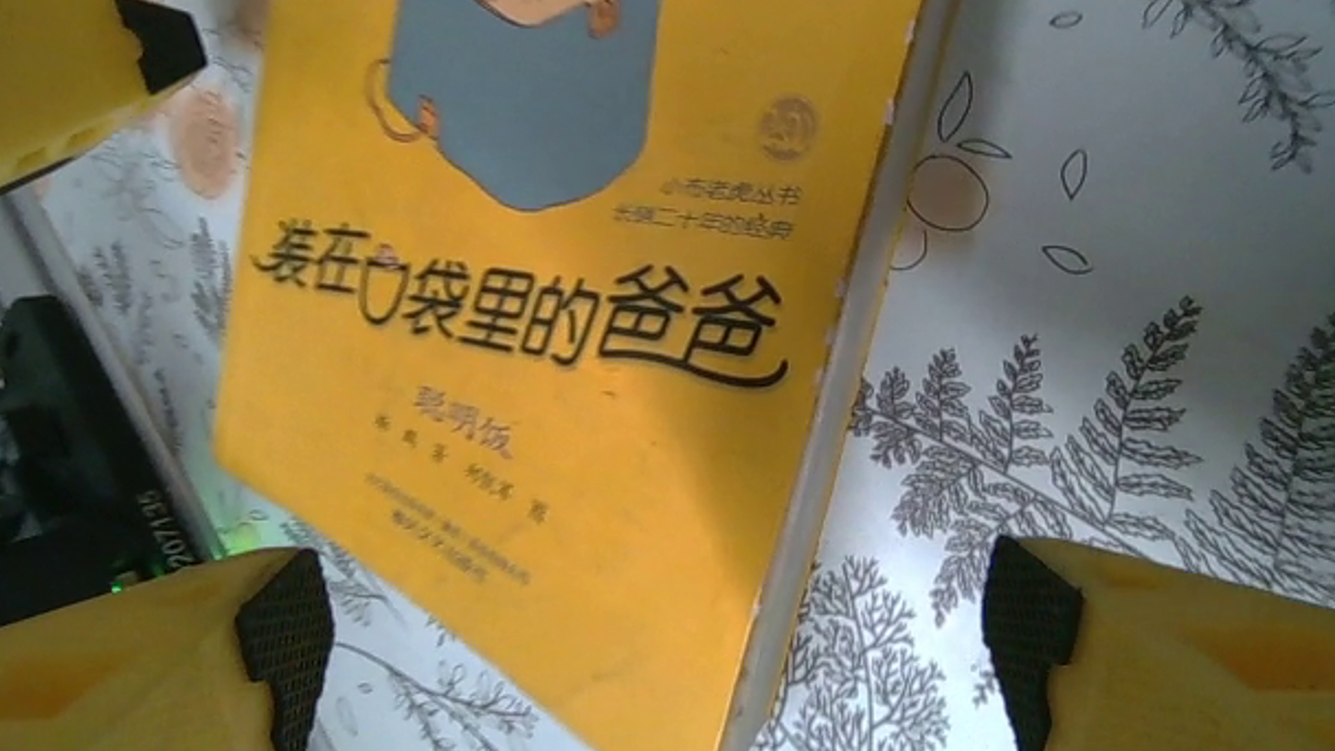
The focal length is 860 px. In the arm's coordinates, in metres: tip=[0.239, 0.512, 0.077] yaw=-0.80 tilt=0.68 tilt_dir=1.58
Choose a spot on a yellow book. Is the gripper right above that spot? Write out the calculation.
Yellow book: pixel (596, 236)
Going straight down, the gripper lands at: (780, 500)
Gap right in the image ~ -0.034 m
Gap up in the image ~ 0.040 m
Image right, in the arm's axes = (cos(yaw), sin(yaw)) = (cos(-0.80), sin(-0.80)) = (0.697, -0.717)
Image up, in the arm's axes = (-sin(yaw), cos(yaw)) = (0.717, 0.697)
Move = gap right * image right + gap up * image up = -0.034 * (0.697, -0.717) + 0.040 * (0.717, 0.697) = (0.005, 0.052) m
Goal = tip + move = (0.239, 0.512) + (0.005, 0.052) = (0.244, 0.564) m
Length of the move = sqrt(0.005**2 + 0.052**2) = 0.052 m
Lined up (within 0.02 m)? 0.052 >= 0.02, so no
